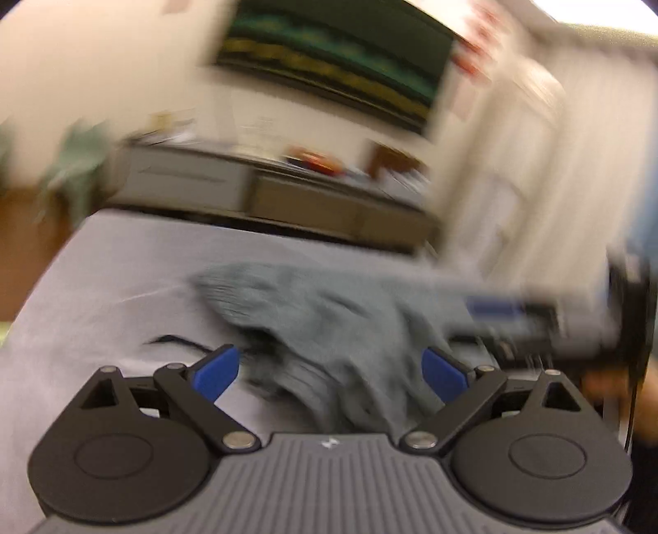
Prompt: distance camera point 525,132
I need it in centimetres. No need to be exact. Spell it out.
Response: One hundred fifty-six centimetres.

Prompt: Depth estimate for point 447,225, please. I need it in centimetres. No need to be exact. Spell it out.
Response: Two hundred eight centimetres.

Prompt: is point 489,182 nearer to camera compared to point 284,19
Return a boolean.
Response: False

Prompt: What's the depth to point 322,88 in centimetres? No need to be exact. Spell it out.
Response: One hundred forty-three centimetres.

Prompt: Which one is less deep in the scene, point 333,26 or point 114,344?
Response: Point 114,344.

